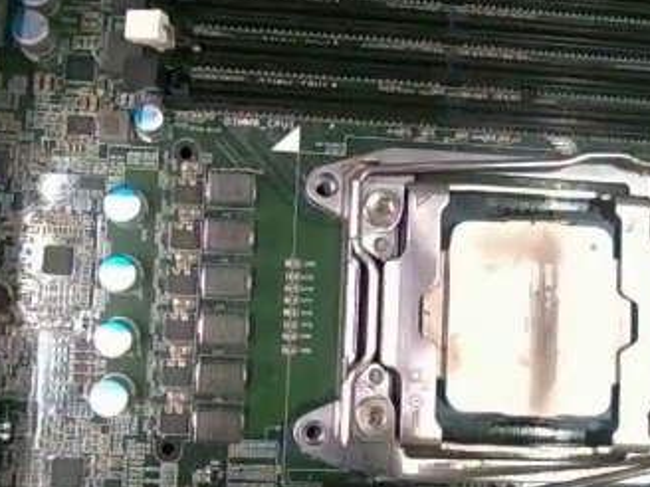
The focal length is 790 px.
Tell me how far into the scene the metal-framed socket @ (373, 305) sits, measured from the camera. around 7.0 inches
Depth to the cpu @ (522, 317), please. around 7.0 inches
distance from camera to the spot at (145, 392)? around 7.0 inches
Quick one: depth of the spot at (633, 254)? around 7.2 inches
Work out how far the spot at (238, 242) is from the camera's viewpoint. around 6.9 inches
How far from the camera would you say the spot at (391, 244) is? around 7.1 inches
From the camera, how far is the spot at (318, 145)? around 7.3 inches
